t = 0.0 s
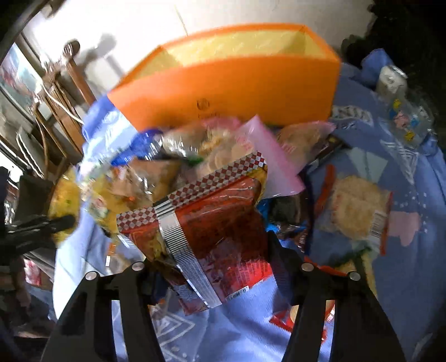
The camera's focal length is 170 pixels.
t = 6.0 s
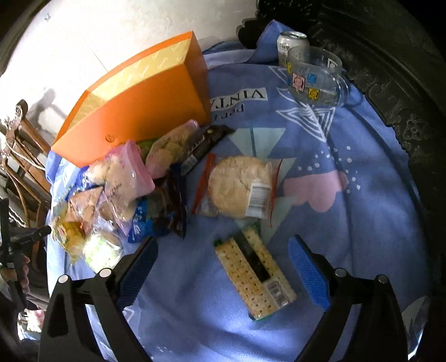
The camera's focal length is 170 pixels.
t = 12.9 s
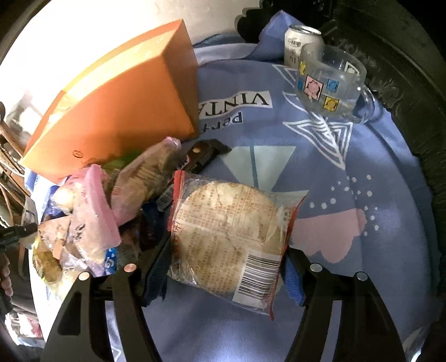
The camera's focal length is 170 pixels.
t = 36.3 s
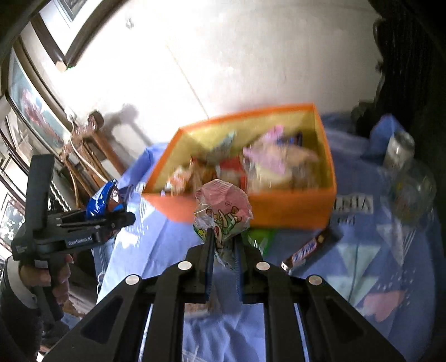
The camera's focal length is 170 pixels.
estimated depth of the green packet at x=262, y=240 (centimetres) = 25.6
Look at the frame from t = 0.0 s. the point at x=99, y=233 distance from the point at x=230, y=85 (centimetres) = 30.4
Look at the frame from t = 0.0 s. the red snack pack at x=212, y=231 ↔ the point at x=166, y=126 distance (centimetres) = 22.9
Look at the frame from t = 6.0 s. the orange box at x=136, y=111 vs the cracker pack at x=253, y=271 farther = orange box
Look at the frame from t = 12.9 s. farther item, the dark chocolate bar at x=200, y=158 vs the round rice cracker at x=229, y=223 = dark chocolate bar
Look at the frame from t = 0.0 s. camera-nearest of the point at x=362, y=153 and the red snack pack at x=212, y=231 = red snack pack at x=212, y=231
